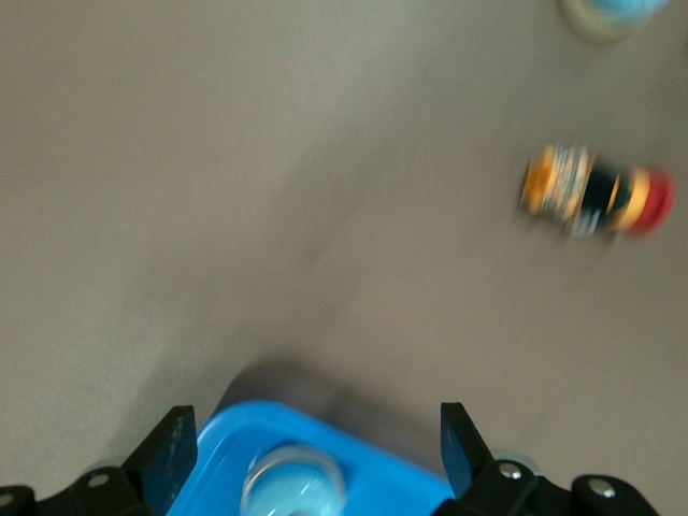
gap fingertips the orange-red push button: 19.9 cm
